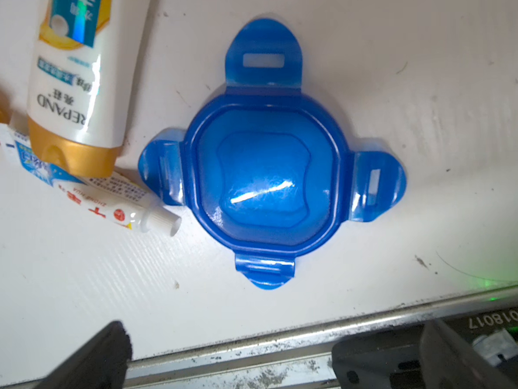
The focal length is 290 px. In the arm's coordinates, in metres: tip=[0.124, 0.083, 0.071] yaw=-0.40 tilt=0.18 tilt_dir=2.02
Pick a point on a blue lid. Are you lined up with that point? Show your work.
Blue lid: at (265, 171)
Where the gripper would land: (289, 231)
Gap right in the picture ≈ -0.013 m
Gap up in the picture ≈ 0.030 m
Picture right, in the arm's axes = (cos(yaw), sin(yaw)) = (cos(-0.40), sin(-0.40)) = (0.921, -0.389)
Picture up, in the arm's axes = (-sin(yaw), cos(yaw)) = (0.389, 0.921)
Move = gap right * picture right + gap up * picture up = -0.013 * (0.921, -0.389) + 0.030 * (0.389, 0.921) = (0.000, 0.033) m
Target = tip + move = (0.124, 0.083) + (0.000, 0.033) = (0.124, 0.116) m
Distance to move = sqrt(0.000^2 + 0.033^2) = 0.033 m
Lined up (within 0.02 m)? 0.033 >= 0.02, so no
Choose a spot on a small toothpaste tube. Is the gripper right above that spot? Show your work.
Small toothpaste tube: at (113, 199)
Where the gripper would land: (289, 231)
Gap right in the picture ≈ -0.091 m
Gap up in the picture ≈ 0.015 m
Picture right, in the arm's axes = (cos(yaw), sin(yaw)) = (cos(-0.40), sin(-0.40)) = (0.921, -0.389)
Picture up, in the arm's axes = (-sin(yaw), cos(yaw)) = (0.389, 0.921)
Move = gap right * picture right + gap up * picture up = -0.091 * (0.921, -0.389) + 0.015 * (0.389, 0.921) = (-0.078, 0.049) m
Target = tip + move = (0.124, 0.083) + (-0.078, 0.049) = (0.046, 0.132) m
Distance to move = sqrt((-0.078)^2 + 0.049^2) = 0.092 m
Lined up (within 0.02 m)? 0.092 >= 0.02, so no
